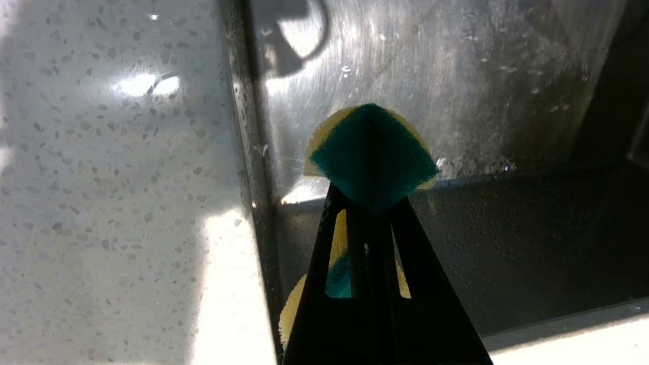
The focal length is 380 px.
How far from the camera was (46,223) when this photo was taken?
0.502 feet

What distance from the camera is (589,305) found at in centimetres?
30.0

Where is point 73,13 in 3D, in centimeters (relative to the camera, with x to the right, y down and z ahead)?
(-8.0, -5.4, 12.5)

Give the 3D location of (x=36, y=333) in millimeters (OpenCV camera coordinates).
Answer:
(-133, 70, 175)

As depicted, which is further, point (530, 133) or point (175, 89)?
point (530, 133)

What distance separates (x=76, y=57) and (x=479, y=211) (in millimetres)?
384

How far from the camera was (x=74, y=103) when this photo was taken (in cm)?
13.6

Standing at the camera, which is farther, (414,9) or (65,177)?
(414,9)

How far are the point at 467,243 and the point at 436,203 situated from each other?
0.069m

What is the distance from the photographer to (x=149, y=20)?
130mm

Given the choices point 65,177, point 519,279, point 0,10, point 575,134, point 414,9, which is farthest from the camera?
point 575,134

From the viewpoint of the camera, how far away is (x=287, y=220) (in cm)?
41.1

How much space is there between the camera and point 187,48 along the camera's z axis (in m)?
0.137

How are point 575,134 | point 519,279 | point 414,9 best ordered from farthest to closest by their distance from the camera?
point 575,134 → point 414,9 → point 519,279

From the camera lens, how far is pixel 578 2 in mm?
394

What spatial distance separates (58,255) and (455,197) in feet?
1.247

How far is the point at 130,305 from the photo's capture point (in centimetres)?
17.9

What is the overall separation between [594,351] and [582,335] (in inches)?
1.17

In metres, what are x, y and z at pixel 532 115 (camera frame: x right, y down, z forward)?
(0.238, -0.077, 0.437)

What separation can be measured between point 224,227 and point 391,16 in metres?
0.281

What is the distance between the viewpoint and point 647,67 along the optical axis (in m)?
0.435

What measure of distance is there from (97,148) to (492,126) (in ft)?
1.317
